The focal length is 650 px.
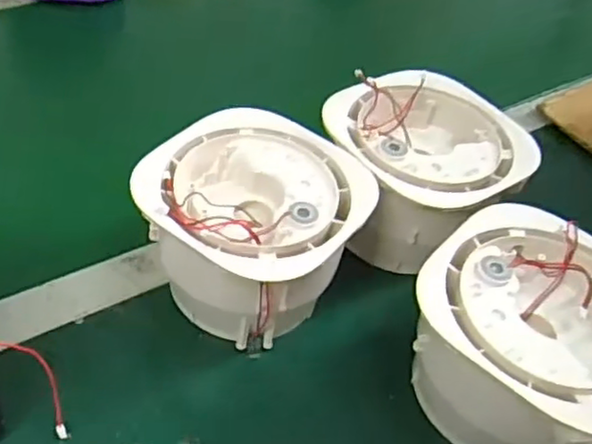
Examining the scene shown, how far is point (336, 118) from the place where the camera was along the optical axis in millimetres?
493

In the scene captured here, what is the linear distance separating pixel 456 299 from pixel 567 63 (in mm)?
1510

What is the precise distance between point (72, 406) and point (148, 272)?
0.117 m

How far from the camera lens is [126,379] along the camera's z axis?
0.424 meters

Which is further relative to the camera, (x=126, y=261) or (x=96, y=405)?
(x=126, y=261)

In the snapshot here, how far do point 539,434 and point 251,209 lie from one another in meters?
0.220

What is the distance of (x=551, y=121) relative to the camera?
698 millimetres

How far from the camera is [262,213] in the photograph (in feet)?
1.462

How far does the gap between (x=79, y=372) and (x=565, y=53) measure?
162.6cm

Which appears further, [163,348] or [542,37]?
[542,37]

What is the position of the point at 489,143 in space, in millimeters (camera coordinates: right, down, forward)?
(147, -60, 511)

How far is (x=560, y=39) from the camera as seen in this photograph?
1739 millimetres

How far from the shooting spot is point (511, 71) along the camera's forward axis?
189.0cm

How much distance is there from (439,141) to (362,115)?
0.247 feet

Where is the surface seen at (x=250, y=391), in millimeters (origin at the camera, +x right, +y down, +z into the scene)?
(-31, 115, 442)

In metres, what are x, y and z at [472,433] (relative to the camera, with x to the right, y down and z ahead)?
(0.106, 0.128, 0.401)

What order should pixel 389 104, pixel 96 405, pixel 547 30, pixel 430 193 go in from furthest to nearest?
pixel 547 30 > pixel 389 104 > pixel 430 193 > pixel 96 405

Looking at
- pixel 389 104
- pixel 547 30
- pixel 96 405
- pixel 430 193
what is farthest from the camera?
pixel 547 30

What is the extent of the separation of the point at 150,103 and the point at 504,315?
0.873 m

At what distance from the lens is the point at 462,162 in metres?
0.489

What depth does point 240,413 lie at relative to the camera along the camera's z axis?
433 millimetres

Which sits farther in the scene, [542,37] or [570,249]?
[542,37]

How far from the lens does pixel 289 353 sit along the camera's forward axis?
17.94 inches
